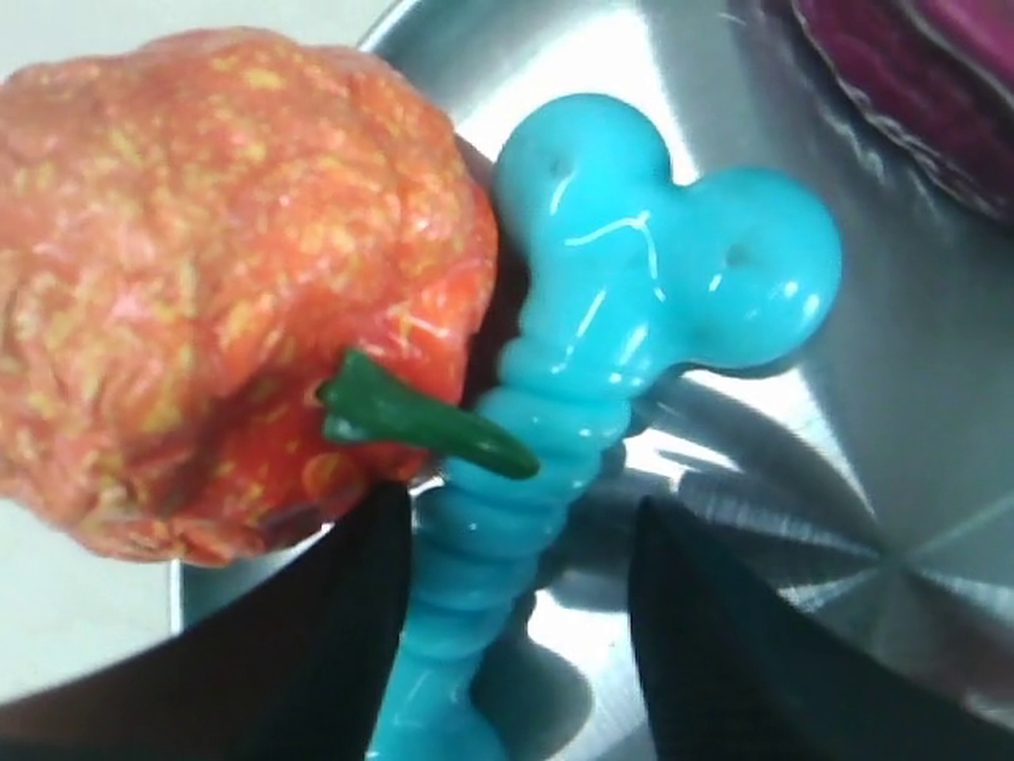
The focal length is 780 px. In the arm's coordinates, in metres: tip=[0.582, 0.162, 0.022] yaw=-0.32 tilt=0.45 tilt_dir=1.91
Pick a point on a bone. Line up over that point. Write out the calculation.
Bone: pixel (553, 413)
Going straight down, the gripper lands at: (515, 570)
Gap right in the picture ~ 0.007 m
Gap up in the picture ~ 0.024 m
Picture right, in the arm's axes = (cos(yaw), sin(yaw)) = (cos(-0.32), sin(-0.32)) = (0.949, -0.315)
Picture up, in the arm's axes = (-sin(yaw), cos(yaw)) = (0.315, 0.949)
Move = gap right * picture right + gap up * picture up = 0.007 * (0.949, -0.315) + 0.024 * (0.315, 0.949) = (0.014, 0.021) m
New position = tip + move = (0.582, 0.162) + (0.014, 0.021) = (0.596, 0.183) m
Length of the move = sqrt(0.014**2 + 0.021**2) = 0.025 m
Lined up already (within 0.02 m)? 0.025 >= 0.02, so no
